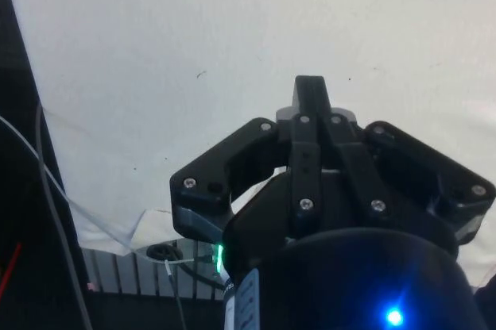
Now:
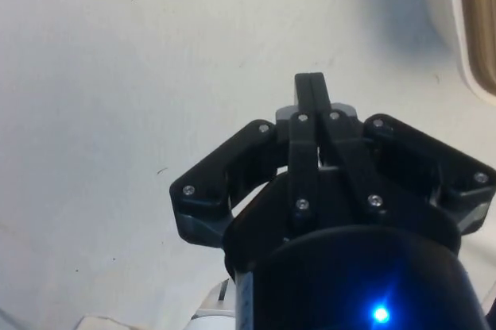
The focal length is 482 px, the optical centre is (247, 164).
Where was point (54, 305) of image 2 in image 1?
[119, 199]
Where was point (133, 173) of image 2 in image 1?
[174, 75]
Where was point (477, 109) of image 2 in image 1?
out of view
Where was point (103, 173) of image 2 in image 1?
[147, 76]
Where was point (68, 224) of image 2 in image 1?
[122, 126]
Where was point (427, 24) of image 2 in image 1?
out of view
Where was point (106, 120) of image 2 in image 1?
[143, 23]
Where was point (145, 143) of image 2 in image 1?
[182, 45]
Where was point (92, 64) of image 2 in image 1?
out of view
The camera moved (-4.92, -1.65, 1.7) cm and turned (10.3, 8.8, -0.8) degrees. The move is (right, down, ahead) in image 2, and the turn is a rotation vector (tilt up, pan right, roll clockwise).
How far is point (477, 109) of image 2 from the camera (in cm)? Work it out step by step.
In image 1: out of view, so can't triangulate
Depth ≈ 59.8 cm
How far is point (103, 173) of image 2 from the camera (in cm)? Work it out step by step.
In image 1: (147, 76)
Lens distortion: small
With the camera's turn undone = (147, 76) rotated by (-10.3, -8.8, 0.8) degrees = (70, 160)
Disparity in x = 70 − 103 = -33 px
Pixels from centre = 70 − 247 = -177 px
Depth = (focal length × move right − pixels from centre × move ahead) / disparity = (482 × (-4.92) − (-177) × 1.7) / (-33) = (-2371.44 − (-300.9)) / (-33) = -2070.54 / (-33) = 62.7 cm
